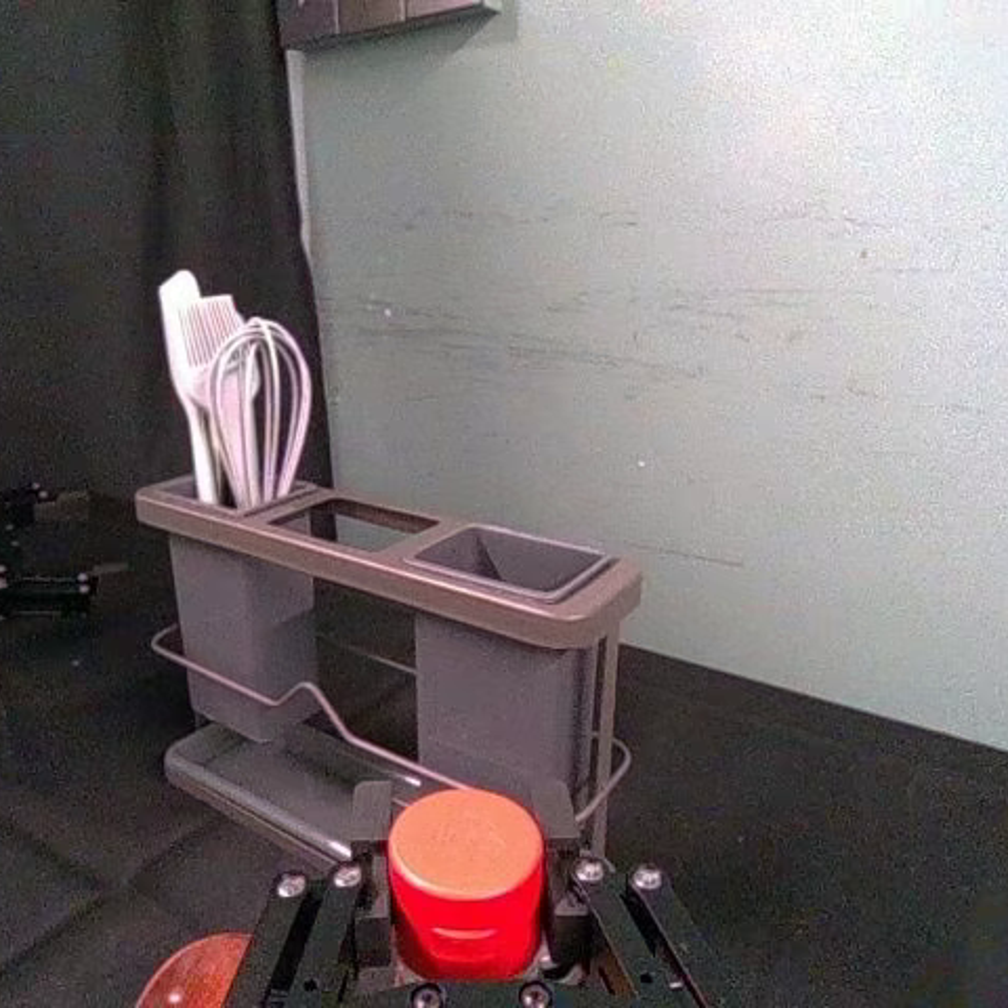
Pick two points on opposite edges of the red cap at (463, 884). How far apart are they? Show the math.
Physical size ≈ 2.4 cm
Edge pixels: (391, 884), (540, 884)
Size in the image = 540 − 391 = 149 px
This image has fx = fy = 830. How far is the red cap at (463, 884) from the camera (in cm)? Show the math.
Distance = focal length × physical size ÷ size in the image = 830 × 2.4 ÷ 149 = 13.4 cm
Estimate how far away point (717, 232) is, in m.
0.74
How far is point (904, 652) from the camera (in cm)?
74.4
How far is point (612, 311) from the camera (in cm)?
81.6
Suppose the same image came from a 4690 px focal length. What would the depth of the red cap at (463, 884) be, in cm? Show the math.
Distance = focal length × physical size ÷ size in the image = 4690 × 2.4 ÷ 149 = 75.5 cm
